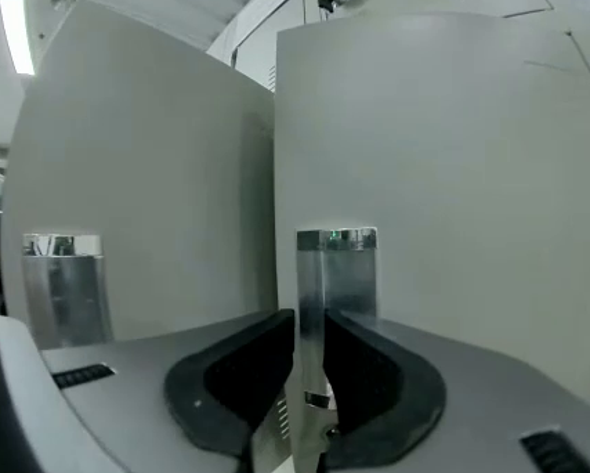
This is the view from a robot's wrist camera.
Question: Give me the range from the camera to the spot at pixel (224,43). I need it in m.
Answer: 0.481 m, roughly.

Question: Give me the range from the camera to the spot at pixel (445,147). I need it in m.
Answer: 0.083 m, roughly.

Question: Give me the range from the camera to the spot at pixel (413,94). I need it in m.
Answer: 0.085 m, roughly.

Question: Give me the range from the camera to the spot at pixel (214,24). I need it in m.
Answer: 1.099 m, roughly.

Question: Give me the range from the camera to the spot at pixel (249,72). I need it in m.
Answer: 0.359 m, roughly.

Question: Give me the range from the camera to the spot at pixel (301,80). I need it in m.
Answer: 0.106 m, roughly.

